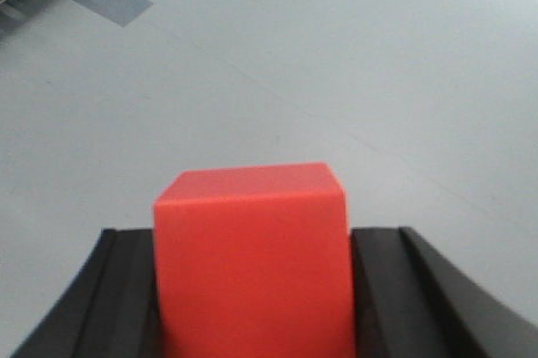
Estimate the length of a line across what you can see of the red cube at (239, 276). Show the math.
True span ~ 3.7 cm
Edge pixels: (156, 282), (352, 270)
Span in pixels = sqrt((352 - 156)**2 + (282 - 270)**2) = 196 px
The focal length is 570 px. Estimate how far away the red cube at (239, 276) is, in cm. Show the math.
Depth = focal length * true span / span in pixels = 570 * 3.7 / 196 = 10.8 cm
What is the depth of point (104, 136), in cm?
135.9
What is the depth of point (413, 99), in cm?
148.5
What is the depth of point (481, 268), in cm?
139.0
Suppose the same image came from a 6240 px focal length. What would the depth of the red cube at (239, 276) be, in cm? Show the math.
Depth = focal length * true span / span in pixels = 6240 * 3.7 / 196 = 117.8 cm
